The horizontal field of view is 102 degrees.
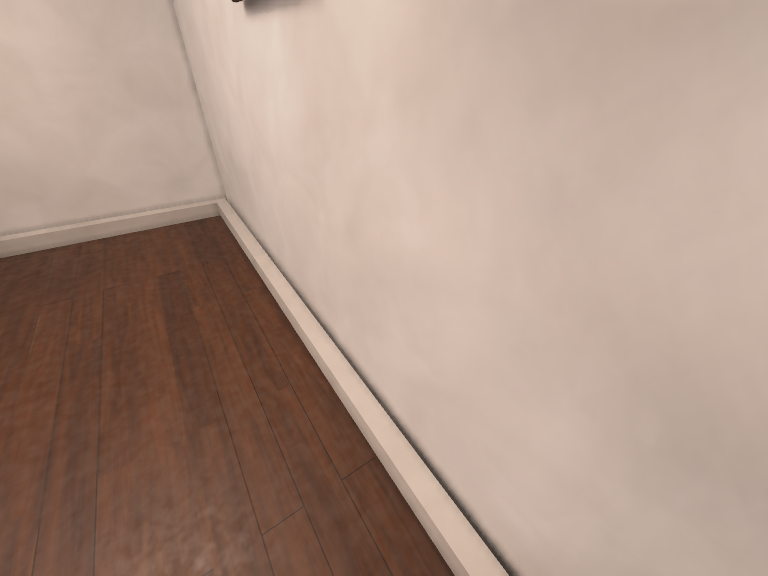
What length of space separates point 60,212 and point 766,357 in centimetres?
323.5

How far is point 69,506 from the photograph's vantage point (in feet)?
3.088

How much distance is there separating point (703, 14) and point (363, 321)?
0.933 meters

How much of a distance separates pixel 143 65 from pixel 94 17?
27.5 centimetres

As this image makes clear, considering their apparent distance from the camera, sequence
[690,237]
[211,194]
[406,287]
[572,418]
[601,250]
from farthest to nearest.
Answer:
[211,194] → [406,287] → [572,418] → [601,250] → [690,237]

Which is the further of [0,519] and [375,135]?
[0,519]

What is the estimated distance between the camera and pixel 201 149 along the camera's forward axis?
2.422 meters

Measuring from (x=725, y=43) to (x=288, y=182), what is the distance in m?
1.205

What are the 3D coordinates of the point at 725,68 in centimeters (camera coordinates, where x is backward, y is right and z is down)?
(-25.5, 28.0, -18.0)

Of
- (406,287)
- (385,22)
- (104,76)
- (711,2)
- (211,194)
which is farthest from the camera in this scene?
(211,194)

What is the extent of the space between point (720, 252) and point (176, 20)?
9.561 ft

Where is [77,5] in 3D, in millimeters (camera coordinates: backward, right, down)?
(-1754, -1729, -1593)

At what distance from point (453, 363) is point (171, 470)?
1018 mm

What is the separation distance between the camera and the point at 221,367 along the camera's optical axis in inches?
54.04

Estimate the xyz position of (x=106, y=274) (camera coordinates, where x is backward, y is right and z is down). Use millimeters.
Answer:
(-1908, -1703, -83)

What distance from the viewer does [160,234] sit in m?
2.342

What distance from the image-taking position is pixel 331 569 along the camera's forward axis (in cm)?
84.4

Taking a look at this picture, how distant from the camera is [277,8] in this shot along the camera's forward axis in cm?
85.1

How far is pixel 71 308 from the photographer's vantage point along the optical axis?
1651 mm

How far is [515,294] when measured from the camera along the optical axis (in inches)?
19.71

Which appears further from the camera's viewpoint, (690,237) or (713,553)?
(713,553)

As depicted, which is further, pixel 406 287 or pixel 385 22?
pixel 406 287

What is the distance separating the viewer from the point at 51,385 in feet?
4.180
